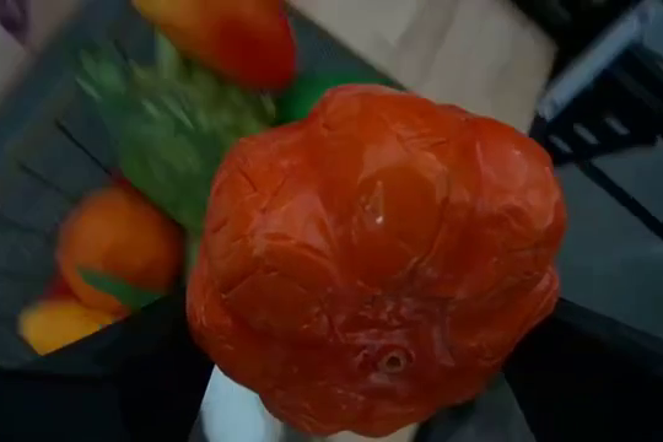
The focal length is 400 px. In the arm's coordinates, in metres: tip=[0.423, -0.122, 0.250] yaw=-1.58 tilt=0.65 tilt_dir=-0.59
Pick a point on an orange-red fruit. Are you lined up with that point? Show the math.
Orange-red fruit: at (373, 280)
Spot straight below the gripper: (357, 294)
Offset right in the image ~ -0.020 m, after correcting for the viewing angle (in raw pixels, the point is right of the landing spot)
Offset up in the image ~ 0.002 m
Image right, in the arm's axes = (cos(yaw), sin(yaw)) = (cos(-1.58), sin(-1.58)) = (-0.009, -1.000)
Image up, in the arm's axes = (-sin(yaw), cos(yaw)) = (1.000, -0.009)
Move = offset right * image right + offset up * image up = -0.020 * (-0.009, -1.000) + 0.002 * (1.000, -0.009) = (0.002, 0.020) m
Goal = tip + move = (0.423, -0.122) + (0.002, 0.020) = (0.425, -0.102) m
Distance to move = sqrt(0.002**2 + 0.020**2) = 0.02010 m
Lined up (within 0.02 m)? 0.02010 >= 0.02, so no
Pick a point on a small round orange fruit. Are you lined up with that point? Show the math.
Small round orange fruit: at (119, 240)
Spot straight below the gripper: (357, 294)
Offset right in the image ~ -0.072 m
Offset up in the image ~ 0.031 m
Image right, in the arm's axes = (cos(yaw), sin(yaw)) = (cos(-1.58), sin(-1.58)) = (-0.009, -1.000)
Image up, in the arm's axes = (-sin(yaw), cos(yaw)) = (1.000, -0.009)
Move = offset right * image right + offset up * image up = -0.072 * (-0.009, -1.000) + 0.031 * (1.000, -0.009) = (0.032, 0.072) m
Goal = tip + move = (0.423, -0.122) + (0.032, 0.072) = (0.455, -0.050) m
Distance to move = sqrt(0.032**2 + 0.072**2) = 0.079 m
Lined up (within 0.02 m)? 0.079 >= 0.02, so no
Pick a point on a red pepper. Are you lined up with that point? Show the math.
Red pepper: at (228, 32)
Spot straight below the gripper: (357, 294)
Offset right in the image ~ -0.025 m
Offset up in the image ~ 0.135 m
Image right, in the arm's axes = (cos(yaw), sin(yaw)) = (cos(-1.58), sin(-1.58)) = (-0.009, -1.000)
Image up, in the arm's axes = (-sin(yaw), cos(yaw)) = (1.000, -0.009)
Move = offset right * image right + offset up * image up = -0.025 * (-0.009, -1.000) + 0.135 * (1.000, -0.009) = (0.135, 0.024) m
Goal = tip + move = (0.423, -0.122) + (0.135, 0.024) = (0.558, -0.098) m
Distance to move = sqrt(0.135**2 + 0.024**2) = 0.137 m
Lined up (within 0.02 m)? 0.137 >= 0.02, so no
